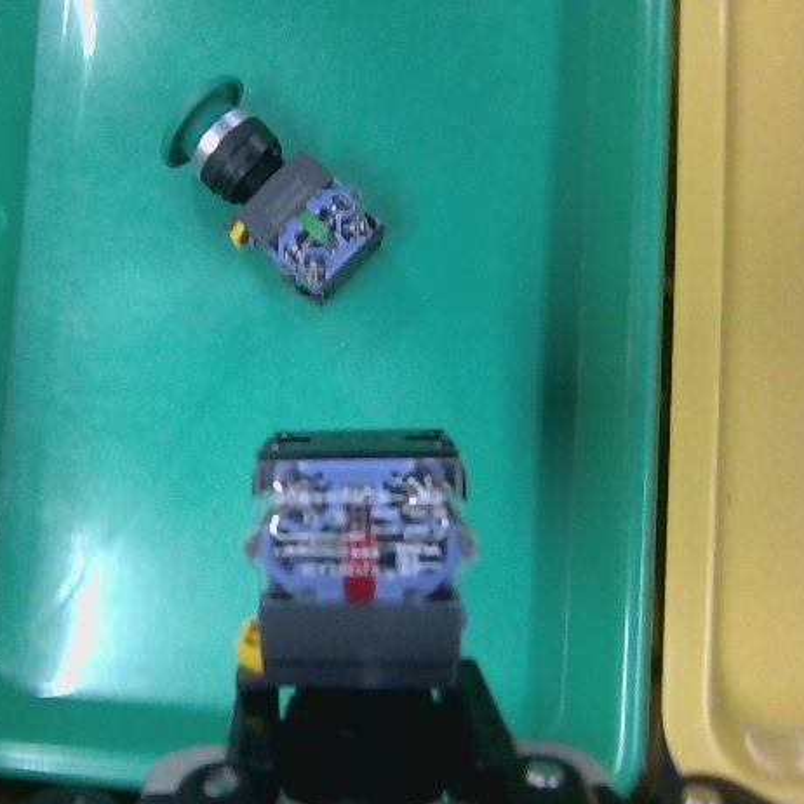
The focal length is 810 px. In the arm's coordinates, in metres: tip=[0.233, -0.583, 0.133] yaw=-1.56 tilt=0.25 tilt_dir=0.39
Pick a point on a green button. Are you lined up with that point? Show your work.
Green button: pixel (359, 556)
Going straight down, the gripper lands at: (357, 709)
Gap right in the picture ~ 0.001 m
Gap up in the picture ~ 0.031 m
Picture right, in the arm's axes = (cos(yaw), sin(yaw)) = (cos(-1.56), sin(-1.56)) = (0.011, -1.000)
Picture up, in the arm's axes = (-sin(yaw), cos(yaw)) = (1.000, 0.011)
Move = gap right * picture right + gap up * picture up = 0.001 * (0.011, -1.000) + 0.031 * (1.000, 0.011) = (0.031, -0.001) m
Target = tip + move = (0.233, -0.583) + (0.031, -0.001) = (0.264, -0.584) m
Distance to move = sqrt(0.031**2 + (-0.001)**2) = 0.031 m
Lined up (within 0.02 m)? 0.031 >= 0.02, so no
